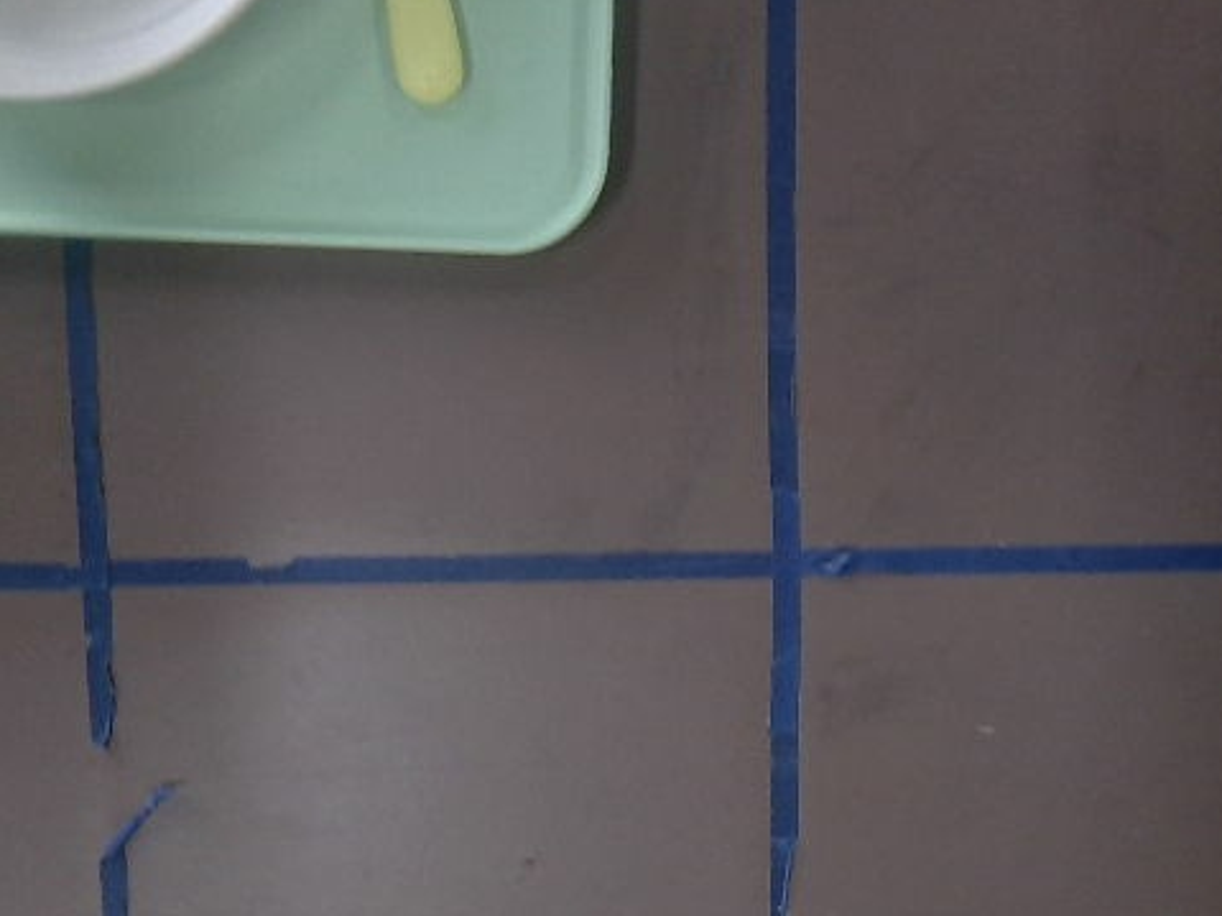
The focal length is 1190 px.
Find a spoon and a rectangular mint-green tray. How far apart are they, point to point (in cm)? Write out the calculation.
Spoon: pixel (427, 47), depth ≈ 39.8 cm
Rectangular mint-green tray: pixel (279, 136), depth ≈ 40.2 cm
Gap in the image plane ≈ 5.9 cm
Depth gap = 40.2 − 39.8 = 0.4 cm
Distance = √(gap in the image plane² + depth gap²) = √(5.9² + 0.4²) = 5.9 cm
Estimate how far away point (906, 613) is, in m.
0.425
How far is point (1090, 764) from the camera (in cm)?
43.2
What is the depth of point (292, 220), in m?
0.405
